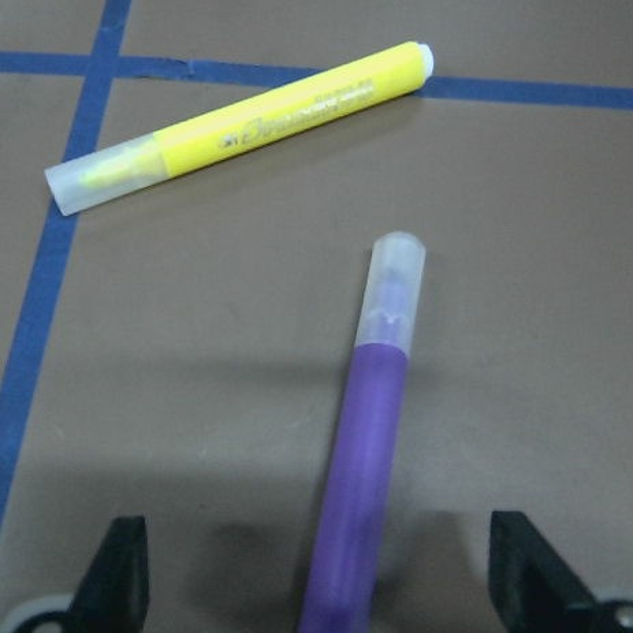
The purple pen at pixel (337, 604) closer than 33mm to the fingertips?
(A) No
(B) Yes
B
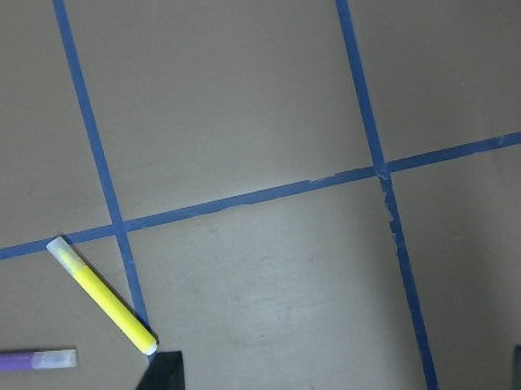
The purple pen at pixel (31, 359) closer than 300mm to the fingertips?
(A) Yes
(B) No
B
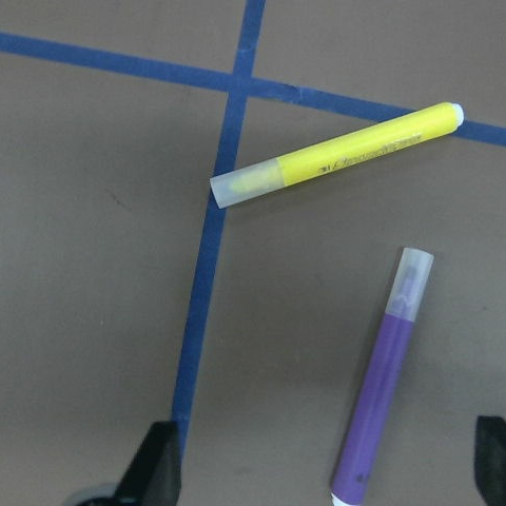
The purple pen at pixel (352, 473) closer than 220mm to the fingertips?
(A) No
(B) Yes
B
